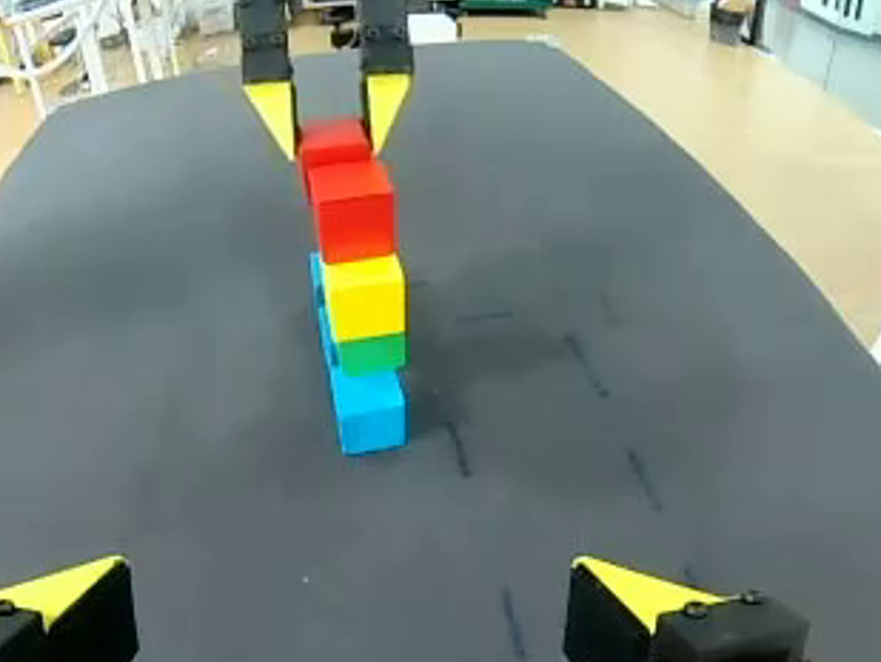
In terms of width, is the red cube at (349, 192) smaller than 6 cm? yes
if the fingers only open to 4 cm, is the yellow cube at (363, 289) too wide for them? no
